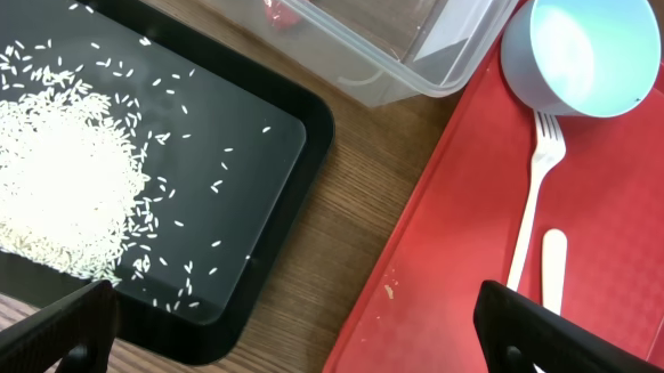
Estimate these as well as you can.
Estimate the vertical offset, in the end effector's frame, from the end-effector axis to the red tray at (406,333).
down by 173 mm
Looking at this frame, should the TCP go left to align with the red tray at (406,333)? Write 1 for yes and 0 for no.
0
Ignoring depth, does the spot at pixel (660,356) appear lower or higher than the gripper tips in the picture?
lower
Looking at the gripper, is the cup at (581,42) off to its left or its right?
right
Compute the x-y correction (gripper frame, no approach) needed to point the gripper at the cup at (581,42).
right by 252 mm, up by 29 mm
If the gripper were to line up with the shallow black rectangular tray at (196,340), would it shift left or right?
left
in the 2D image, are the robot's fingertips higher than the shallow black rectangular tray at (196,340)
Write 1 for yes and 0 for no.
1
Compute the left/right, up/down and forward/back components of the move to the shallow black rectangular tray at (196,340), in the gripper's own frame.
left by 68 mm, down by 139 mm, forward by 99 mm
